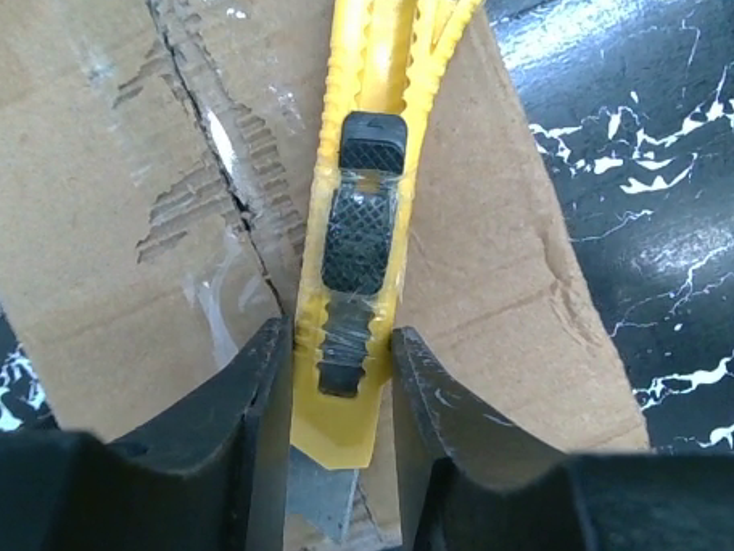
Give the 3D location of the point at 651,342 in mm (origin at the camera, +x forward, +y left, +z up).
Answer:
(333, -150, -35)

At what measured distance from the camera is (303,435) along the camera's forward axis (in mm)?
149

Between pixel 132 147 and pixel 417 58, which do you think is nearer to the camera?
pixel 417 58

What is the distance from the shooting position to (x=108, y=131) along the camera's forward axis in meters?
0.157

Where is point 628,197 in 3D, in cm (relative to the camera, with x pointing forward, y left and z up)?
(32.2, -13.4, 4.0)

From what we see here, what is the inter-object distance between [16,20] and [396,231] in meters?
0.112

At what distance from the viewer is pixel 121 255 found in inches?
6.40

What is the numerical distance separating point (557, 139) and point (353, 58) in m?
0.212

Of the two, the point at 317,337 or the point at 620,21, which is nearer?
the point at 317,337

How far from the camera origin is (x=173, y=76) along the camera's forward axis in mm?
153

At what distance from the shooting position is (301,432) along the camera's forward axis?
149 mm

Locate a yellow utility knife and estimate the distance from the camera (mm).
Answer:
(379, 160), 137 mm

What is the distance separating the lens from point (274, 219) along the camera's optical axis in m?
0.157

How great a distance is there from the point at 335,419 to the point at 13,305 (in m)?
0.095

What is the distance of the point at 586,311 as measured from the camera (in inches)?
6.13

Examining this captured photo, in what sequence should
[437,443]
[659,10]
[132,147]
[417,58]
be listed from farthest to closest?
1. [659,10]
2. [132,147]
3. [417,58]
4. [437,443]

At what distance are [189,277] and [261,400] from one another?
74mm

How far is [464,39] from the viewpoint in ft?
0.485
